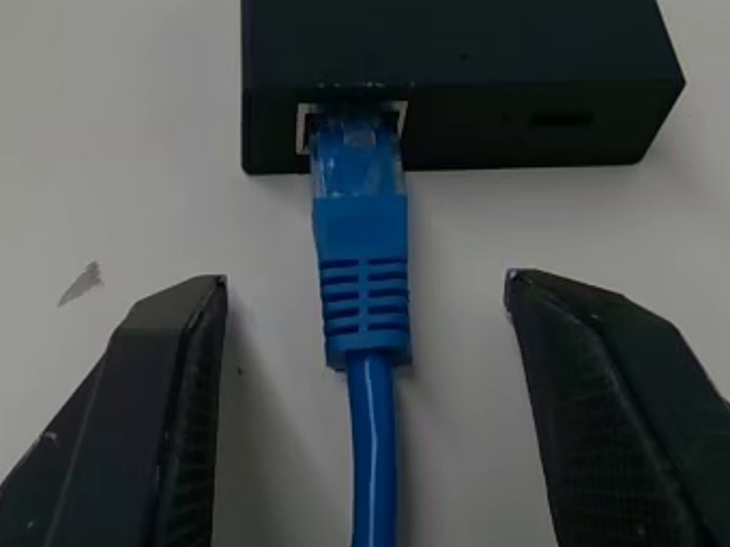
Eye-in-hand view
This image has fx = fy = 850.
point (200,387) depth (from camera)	7.7cm
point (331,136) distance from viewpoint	10.7cm
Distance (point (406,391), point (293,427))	1.5cm
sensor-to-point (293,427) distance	10.1cm
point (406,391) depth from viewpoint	10.5cm
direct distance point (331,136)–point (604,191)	4.0cm
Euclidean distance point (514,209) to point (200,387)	5.7cm
